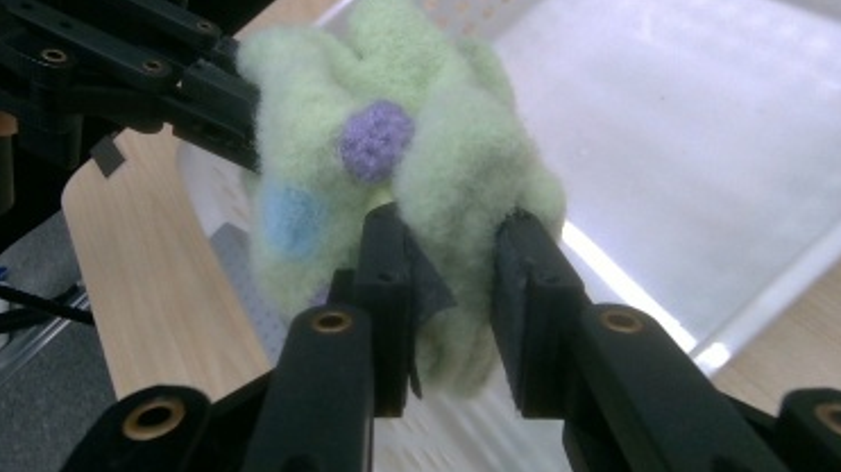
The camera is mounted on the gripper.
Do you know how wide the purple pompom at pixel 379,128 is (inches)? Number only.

0.5

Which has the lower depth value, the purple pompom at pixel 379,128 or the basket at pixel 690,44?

purple pompom

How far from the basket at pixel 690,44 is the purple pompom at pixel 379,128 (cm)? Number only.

23.0

